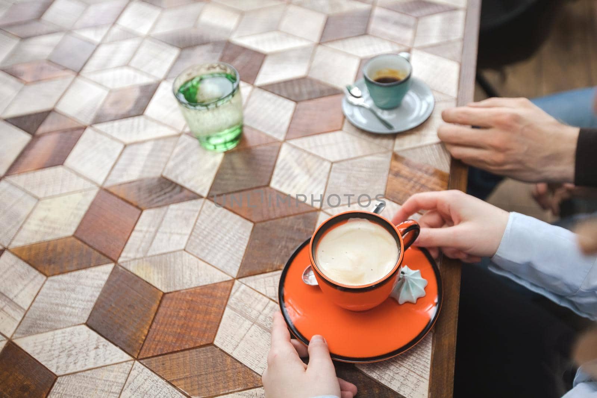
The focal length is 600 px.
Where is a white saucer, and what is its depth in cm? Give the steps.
Location: (396, 116)
Edge pixels: (347, 117), (434, 102)
Size in pixels = sqrt((434 - 347)**2 + (117 - 102)**2) = 88 px
Physical size ~ 11.2 cm
Distance = focal length * physical size / size in pixels = 600 * 11.2 / 88 = 76.4 cm
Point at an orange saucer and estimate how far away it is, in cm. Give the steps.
Location: (362, 325)
Edge pixels: (280, 308), (437, 317)
Size in pixels = sqrt((437 - 280)**2 + (317 - 308)**2) = 157 px
Physical size ~ 15.0 cm
Distance = focal length * physical size / size in pixels = 600 * 15.0 / 157 = 57.3 cm
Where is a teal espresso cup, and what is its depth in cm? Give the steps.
Location: (388, 78)
Edge pixels: (382, 108), (393, 53)
Size in pixels = sqrt((393 - 382)**2 + (108 - 53)**2) = 56 px
Physical size ~ 7.1 cm
Distance = focal length * physical size / size in pixels = 600 * 7.1 / 56 = 76.1 cm
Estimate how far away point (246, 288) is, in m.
0.630
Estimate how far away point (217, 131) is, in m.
0.752
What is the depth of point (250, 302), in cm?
61.9
